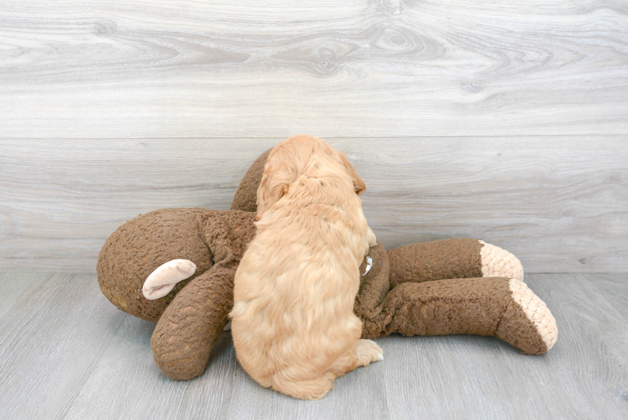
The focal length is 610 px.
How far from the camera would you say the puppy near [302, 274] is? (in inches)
Somewhere near 23 inches.
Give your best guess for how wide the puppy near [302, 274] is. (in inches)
Something like 5 inches.
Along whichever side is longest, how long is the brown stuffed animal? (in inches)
I'd put the brown stuffed animal at 20 inches.
